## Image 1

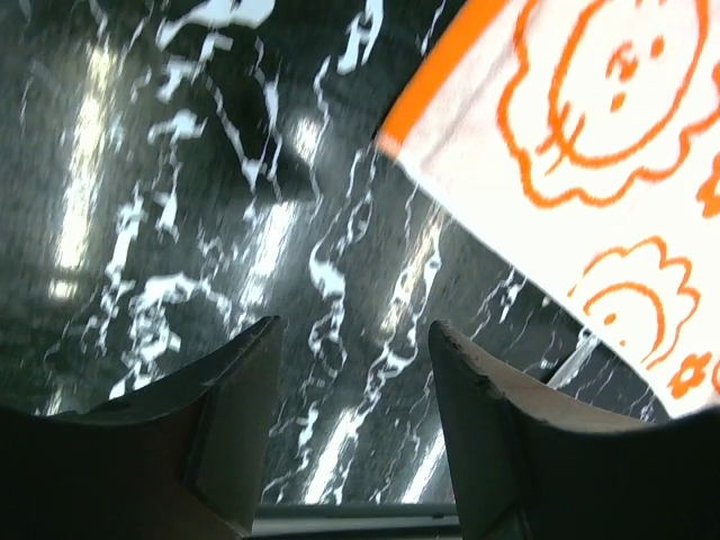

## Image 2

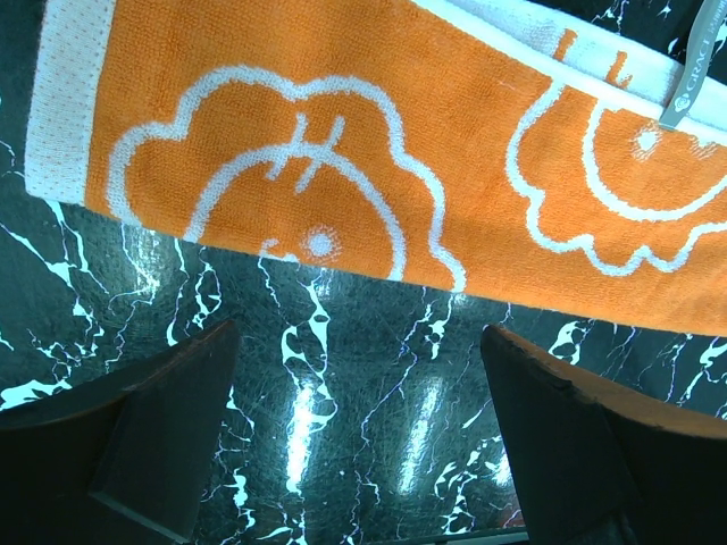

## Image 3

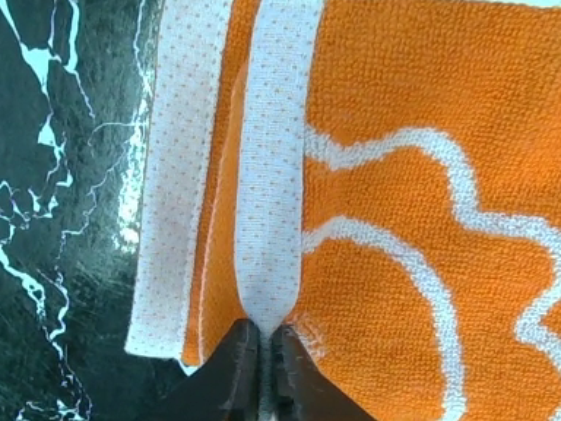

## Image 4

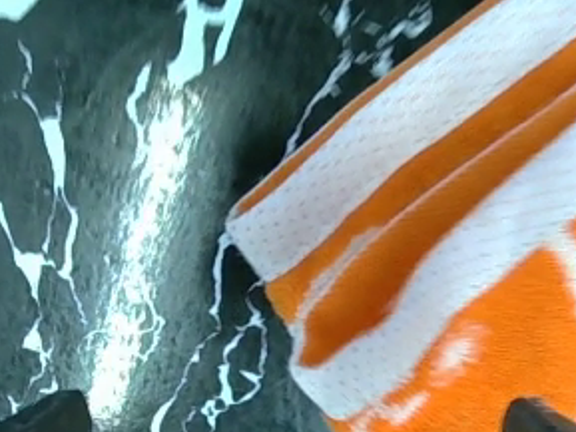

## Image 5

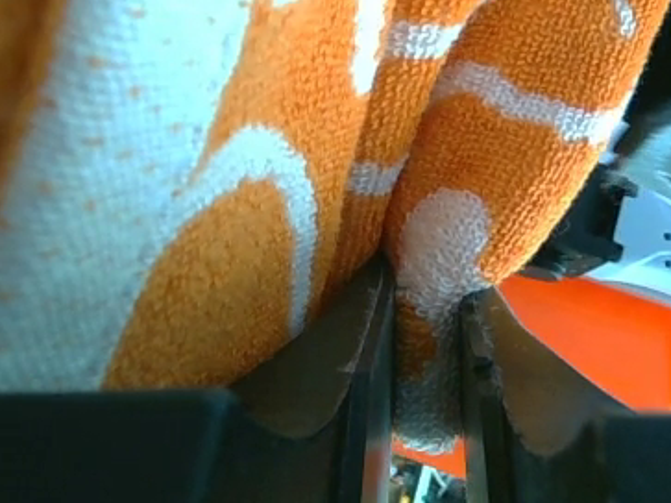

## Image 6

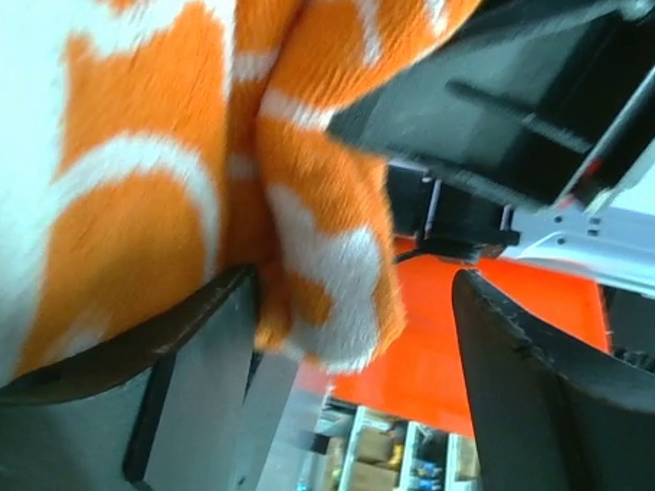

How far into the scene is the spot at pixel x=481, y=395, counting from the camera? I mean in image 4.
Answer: 18.0 cm
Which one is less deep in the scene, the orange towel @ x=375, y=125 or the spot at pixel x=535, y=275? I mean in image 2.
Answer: the orange towel @ x=375, y=125
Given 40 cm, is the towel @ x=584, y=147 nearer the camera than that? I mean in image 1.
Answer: yep
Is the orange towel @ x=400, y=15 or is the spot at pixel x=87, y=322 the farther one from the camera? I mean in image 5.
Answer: the orange towel @ x=400, y=15
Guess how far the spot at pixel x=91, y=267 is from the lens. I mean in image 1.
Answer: 19.9 cm
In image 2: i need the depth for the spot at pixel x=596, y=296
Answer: 23.6 cm
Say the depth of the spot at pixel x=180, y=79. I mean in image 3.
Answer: 14.5 cm
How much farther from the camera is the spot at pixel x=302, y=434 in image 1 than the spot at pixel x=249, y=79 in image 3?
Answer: 14.8 cm
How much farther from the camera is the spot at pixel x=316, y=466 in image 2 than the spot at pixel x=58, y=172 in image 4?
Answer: 8.0 cm
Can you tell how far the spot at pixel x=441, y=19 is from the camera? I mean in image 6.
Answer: 10.9 cm
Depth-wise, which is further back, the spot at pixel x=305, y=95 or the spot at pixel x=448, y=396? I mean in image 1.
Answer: the spot at pixel x=305, y=95
